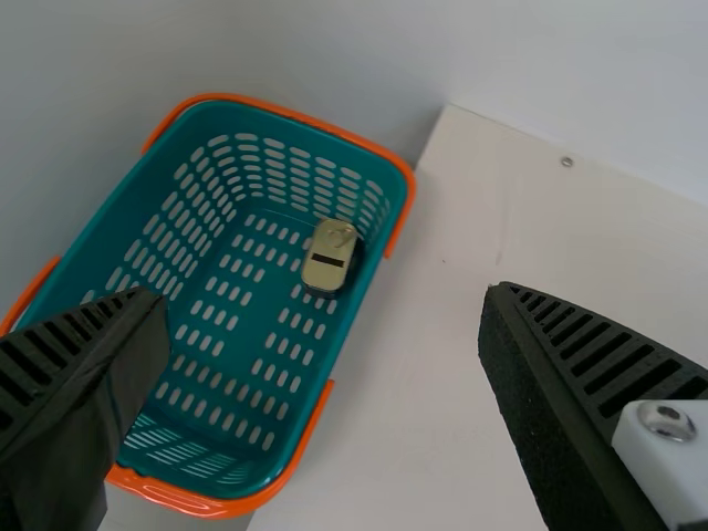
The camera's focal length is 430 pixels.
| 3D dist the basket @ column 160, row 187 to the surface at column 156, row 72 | 9.7 inches |
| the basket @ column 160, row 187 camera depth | 17.3 inches |
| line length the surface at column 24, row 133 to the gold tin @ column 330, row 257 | 14.6 inches |
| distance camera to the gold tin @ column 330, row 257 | 22.1 inches |
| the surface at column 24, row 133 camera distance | 18.5 inches |
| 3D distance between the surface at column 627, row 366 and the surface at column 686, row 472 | 1.1 inches |
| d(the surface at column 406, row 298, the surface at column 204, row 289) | 10.4 inches |
